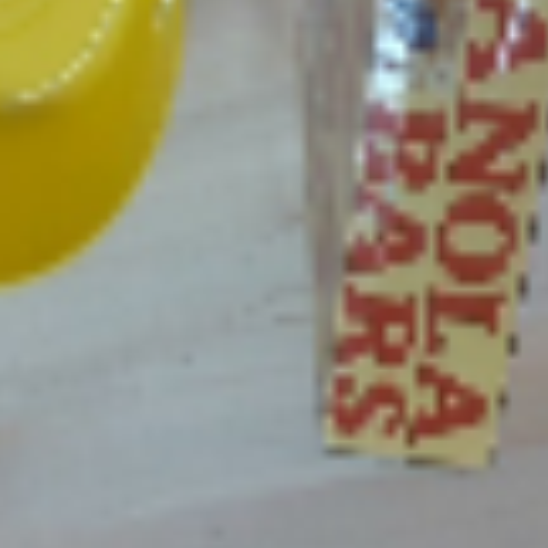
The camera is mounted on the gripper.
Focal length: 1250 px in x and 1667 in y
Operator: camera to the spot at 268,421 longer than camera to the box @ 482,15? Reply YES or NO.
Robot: YES
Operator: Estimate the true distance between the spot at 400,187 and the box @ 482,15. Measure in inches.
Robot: About 1.1 in
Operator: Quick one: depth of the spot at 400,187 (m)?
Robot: About 0.224 m
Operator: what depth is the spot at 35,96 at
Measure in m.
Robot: About 0.341 m
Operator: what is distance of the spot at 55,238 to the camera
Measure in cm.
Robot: About 32.0 cm
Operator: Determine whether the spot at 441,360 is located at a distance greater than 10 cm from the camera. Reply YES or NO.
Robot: YES
